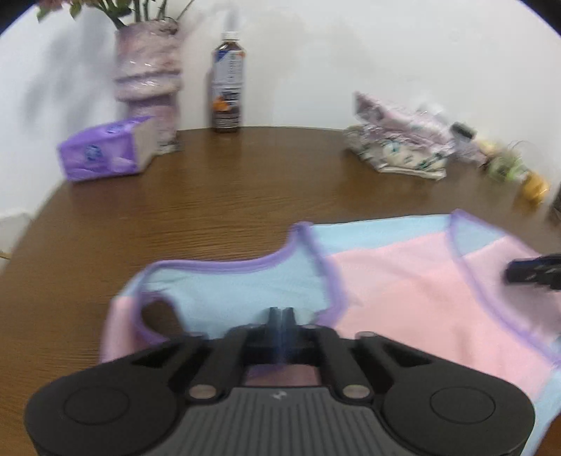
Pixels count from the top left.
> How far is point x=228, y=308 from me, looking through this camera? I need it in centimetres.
Roughly 17.3cm.
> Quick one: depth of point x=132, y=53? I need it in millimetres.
Roughly 275mm.
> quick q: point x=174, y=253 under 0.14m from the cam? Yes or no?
No.
